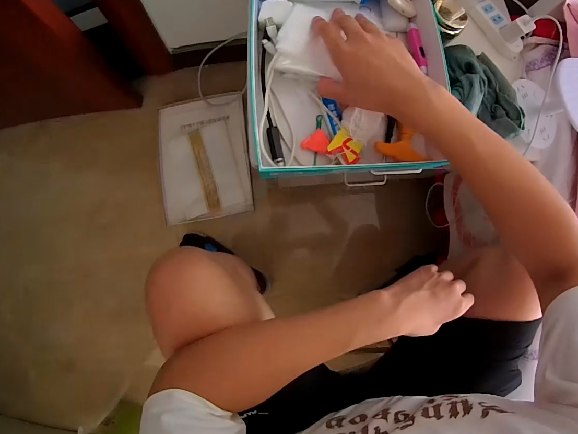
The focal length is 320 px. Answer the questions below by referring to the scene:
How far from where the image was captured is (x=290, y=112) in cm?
39.1

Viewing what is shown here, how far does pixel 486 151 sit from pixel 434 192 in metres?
0.556

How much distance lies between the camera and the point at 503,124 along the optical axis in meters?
0.357

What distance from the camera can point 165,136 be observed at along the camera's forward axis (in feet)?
2.788

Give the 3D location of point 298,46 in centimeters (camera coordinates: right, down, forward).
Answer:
(0.3, -21.0, 35.6)

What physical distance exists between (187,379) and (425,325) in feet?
0.902

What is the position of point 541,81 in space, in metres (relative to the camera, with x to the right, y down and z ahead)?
(0.444, -0.267, 0.415)

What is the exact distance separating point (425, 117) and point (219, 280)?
0.873 ft

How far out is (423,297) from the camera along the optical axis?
34.3 centimetres

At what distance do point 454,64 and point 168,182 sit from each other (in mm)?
735

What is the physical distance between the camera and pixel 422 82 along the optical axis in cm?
27.6

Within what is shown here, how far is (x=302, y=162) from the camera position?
1.265 ft

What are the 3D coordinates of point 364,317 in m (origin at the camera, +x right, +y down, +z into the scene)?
(0.078, 0.107, 0.321)

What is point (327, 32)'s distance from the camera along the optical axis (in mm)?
322

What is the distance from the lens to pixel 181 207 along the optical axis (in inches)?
32.72

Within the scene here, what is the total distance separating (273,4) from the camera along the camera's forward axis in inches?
14.31
